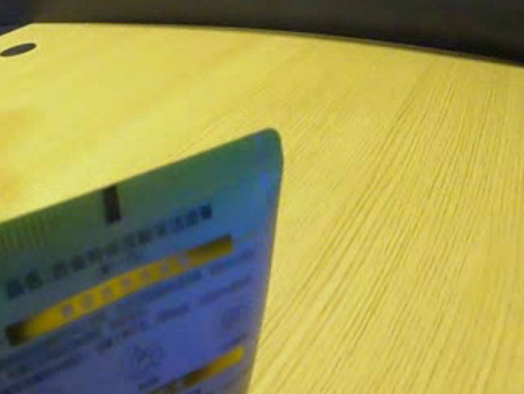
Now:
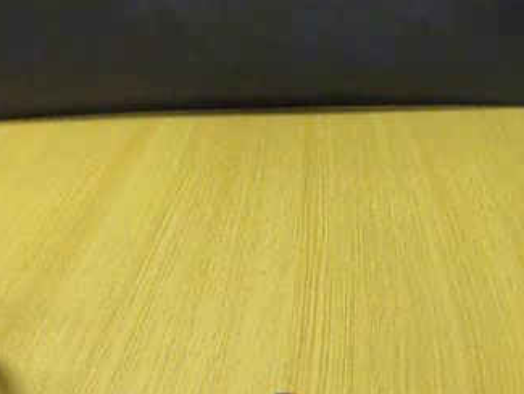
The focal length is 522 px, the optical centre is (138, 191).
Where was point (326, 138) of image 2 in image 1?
[446, 75]
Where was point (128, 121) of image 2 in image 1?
[240, 35]
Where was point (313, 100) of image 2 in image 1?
[444, 39]
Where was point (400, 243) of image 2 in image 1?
[492, 190]
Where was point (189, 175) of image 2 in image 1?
[277, 84]
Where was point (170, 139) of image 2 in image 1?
[274, 53]
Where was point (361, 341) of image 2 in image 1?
[390, 289]
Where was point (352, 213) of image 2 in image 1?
[444, 147]
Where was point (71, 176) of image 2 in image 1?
[156, 73]
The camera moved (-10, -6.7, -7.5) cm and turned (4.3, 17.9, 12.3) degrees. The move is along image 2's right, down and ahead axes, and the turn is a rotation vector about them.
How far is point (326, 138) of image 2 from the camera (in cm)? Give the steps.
Same point in image 1: (446, 75)
Lens distortion: too large to triangulate
Depth by eye ≈ 58.7 cm
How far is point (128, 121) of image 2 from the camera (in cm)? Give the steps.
Same point in image 1: (240, 35)
Lens distortion: too large to triangulate
Depth by eye ≈ 71.8 cm
